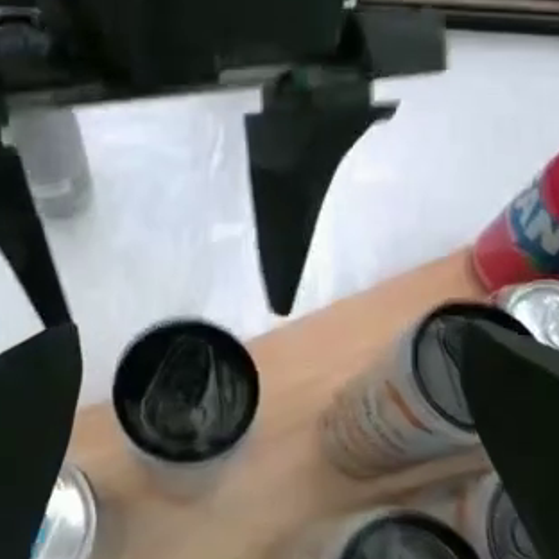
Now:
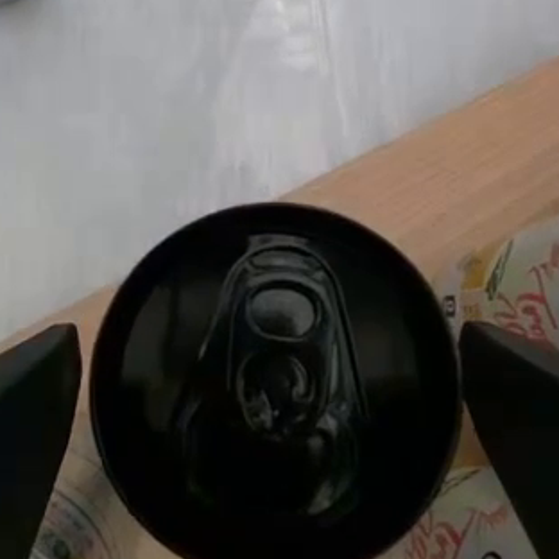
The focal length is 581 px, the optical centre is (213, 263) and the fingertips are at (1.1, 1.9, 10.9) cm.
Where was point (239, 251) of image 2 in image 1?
[173, 342]
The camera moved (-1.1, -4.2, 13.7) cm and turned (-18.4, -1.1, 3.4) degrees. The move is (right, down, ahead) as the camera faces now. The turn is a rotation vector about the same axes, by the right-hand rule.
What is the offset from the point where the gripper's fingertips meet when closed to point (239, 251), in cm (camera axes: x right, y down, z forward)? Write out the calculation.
Same point in image 1: (173, 342)
Lens distortion: small
Without the rotation = (173, 342) rotated by (18.4, 1.1, -3.4) degrees = (183, 156)
Disparity in y = 156 - 251 = -95 px
Pixels from centre = 156 - 263 = -107 px
Depth = (focal length × move down - pixels from centre × move ahead) / disparity = (581 × (-4.2) - (-107) × 13.7) / (-95) = (-2440.2 - (-1465.9)) / (-95) = -974.3 / (-95) = 10.3 cm
Right of the camera = (x - centre x) × depth / focal length = (239 - 213) × 10.3 / 581 = 0.5 cm
Down from the camera = (y - centre y) × depth / focal length = (251 - 263) × 10.3 / 581 = -0.2 cm
From the fingertips = (right, down, depth) - fingertips = (0.5, -0.2, 10.3) - (1.1, 1.9, 10.9) = (-0.6, -2.1, -0.6) cm
Is that point where the fingertips would close? no
